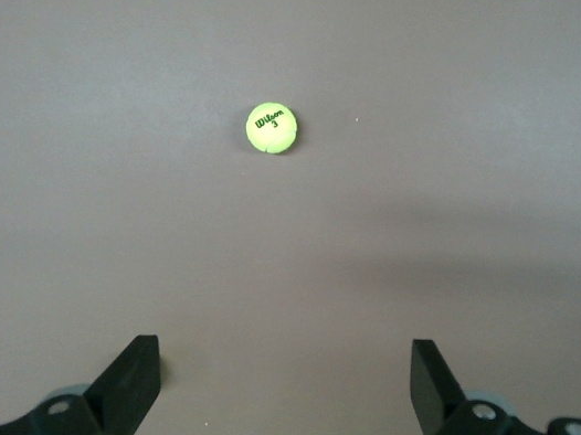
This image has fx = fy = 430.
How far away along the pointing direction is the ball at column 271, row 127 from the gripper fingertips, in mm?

414 millimetres

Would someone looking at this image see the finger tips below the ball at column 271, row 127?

Yes

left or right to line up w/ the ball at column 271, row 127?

Left

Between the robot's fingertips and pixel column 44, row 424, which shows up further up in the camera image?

The robot's fingertips

